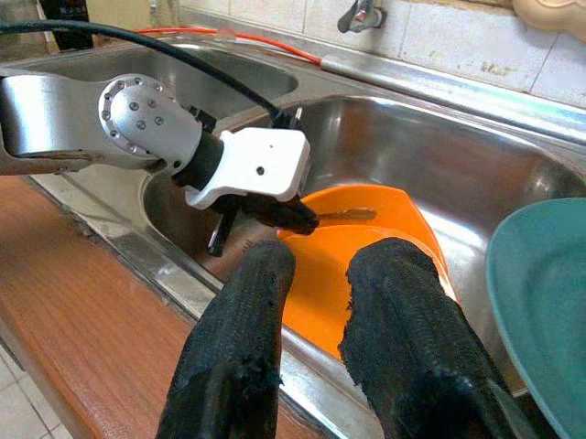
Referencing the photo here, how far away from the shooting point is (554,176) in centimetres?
37.7

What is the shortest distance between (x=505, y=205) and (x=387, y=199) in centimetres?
13.9

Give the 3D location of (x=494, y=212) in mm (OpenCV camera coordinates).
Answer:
(246, -4, 441)

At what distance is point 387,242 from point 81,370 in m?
0.179

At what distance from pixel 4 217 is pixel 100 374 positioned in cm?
17.9

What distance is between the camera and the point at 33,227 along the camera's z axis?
0.912 feet

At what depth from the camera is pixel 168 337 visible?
206mm

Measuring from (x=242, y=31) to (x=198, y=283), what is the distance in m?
0.623

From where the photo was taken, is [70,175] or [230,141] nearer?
[230,141]

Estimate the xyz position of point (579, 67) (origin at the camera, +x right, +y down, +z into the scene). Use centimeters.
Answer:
(33.3, -17.3, 42.3)

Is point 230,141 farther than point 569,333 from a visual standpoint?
Yes

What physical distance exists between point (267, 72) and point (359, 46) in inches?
6.04

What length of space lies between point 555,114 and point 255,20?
534 millimetres

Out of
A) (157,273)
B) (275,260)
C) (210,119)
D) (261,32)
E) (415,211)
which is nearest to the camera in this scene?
(275,260)

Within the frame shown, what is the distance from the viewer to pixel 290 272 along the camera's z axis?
9.3 cm

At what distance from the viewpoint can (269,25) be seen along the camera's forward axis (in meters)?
0.682

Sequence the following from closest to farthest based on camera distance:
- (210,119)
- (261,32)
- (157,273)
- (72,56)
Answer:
(157,273)
(210,119)
(72,56)
(261,32)

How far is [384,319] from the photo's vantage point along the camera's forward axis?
7.5 cm

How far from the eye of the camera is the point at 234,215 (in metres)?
0.302

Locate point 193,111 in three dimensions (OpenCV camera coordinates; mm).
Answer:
(-74, -79, 274)

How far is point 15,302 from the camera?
22.2 centimetres

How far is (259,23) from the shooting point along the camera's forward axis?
27.38 inches

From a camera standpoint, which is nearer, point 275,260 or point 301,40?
point 275,260
